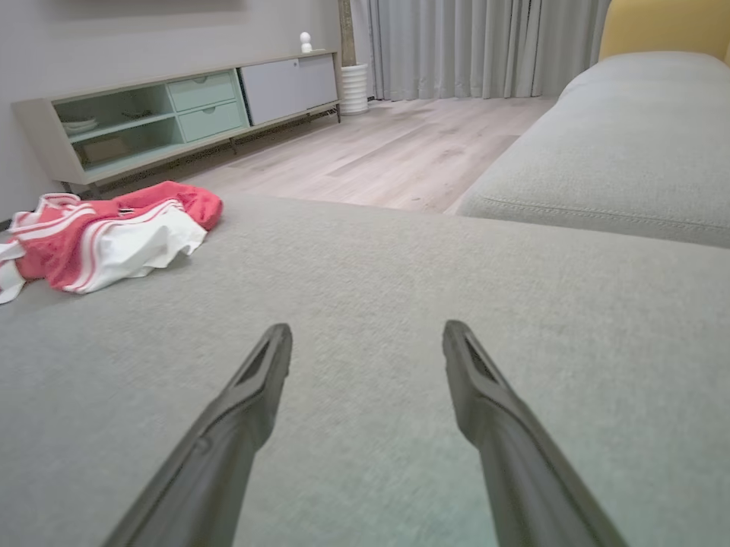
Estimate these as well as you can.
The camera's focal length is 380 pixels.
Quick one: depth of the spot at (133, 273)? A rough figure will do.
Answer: Maybe 33 centimeters.
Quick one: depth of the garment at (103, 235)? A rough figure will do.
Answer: Maybe 34 centimeters.
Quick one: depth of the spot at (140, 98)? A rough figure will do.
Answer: Maybe 204 centimeters.
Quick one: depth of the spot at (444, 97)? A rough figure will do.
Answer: Maybe 366 centimeters.
